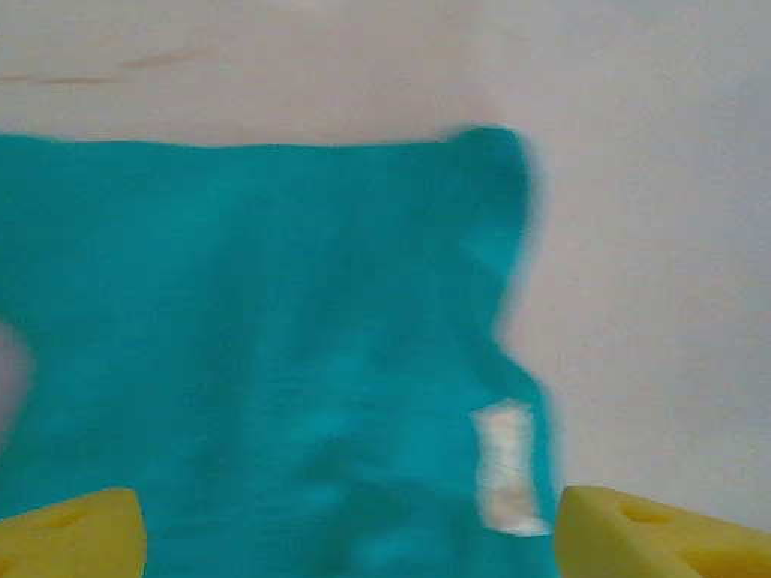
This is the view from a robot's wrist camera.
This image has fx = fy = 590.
Query: Sliding the small white tag at (507, 494) straight sideways out of the frame, which way is the longer trip, right or left?
Result: Left.
Query: To slide the small white tag at (507, 494) to the horizontal centre of the photo, which way should it move, right or left?
Result: Left.
